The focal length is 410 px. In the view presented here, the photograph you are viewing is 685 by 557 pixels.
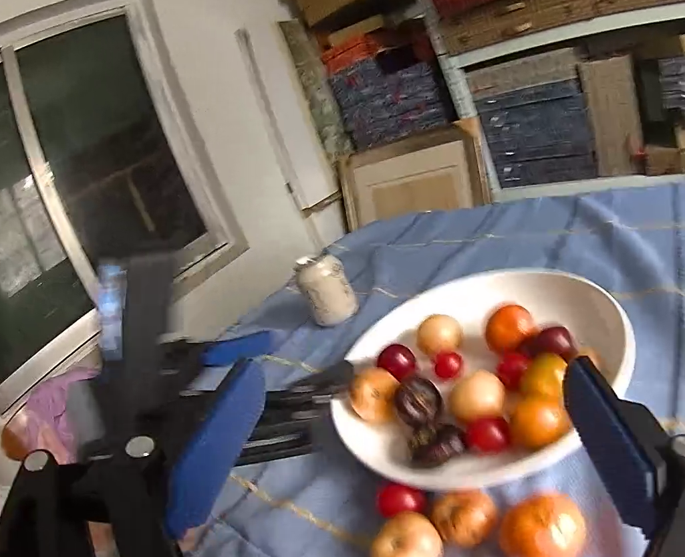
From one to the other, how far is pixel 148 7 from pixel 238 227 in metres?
0.99

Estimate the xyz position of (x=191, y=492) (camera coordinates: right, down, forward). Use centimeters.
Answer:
(-3.4, 4.5, 7.5)

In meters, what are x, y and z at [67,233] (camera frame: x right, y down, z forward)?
(-0.948, -0.131, 1.163)

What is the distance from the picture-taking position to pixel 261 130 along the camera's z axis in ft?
5.21

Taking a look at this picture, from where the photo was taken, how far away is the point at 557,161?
123.5cm

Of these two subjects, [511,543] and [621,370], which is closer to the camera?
[511,543]

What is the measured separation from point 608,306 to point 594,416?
0.27 m

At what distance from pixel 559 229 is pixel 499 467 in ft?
1.31

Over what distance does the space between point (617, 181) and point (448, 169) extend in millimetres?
609

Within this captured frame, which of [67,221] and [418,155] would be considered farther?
[418,155]

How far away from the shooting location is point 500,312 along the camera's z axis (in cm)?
33.5

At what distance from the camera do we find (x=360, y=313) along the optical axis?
1.826 ft

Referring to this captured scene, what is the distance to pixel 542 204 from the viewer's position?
62.2cm

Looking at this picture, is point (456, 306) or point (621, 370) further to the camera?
point (456, 306)

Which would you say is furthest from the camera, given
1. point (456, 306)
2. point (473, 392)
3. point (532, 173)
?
point (532, 173)

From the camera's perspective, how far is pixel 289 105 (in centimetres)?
163.6

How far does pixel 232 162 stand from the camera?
59.76 inches

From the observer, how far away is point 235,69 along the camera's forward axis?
1482 mm

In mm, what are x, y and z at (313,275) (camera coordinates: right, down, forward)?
(-37, -3, 534)

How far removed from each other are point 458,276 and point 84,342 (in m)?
1.29

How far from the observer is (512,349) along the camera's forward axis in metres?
0.32

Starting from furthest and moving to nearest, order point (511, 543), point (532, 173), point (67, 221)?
point (532, 173) → point (67, 221) → point (511, 543)

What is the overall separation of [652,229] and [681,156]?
847mm
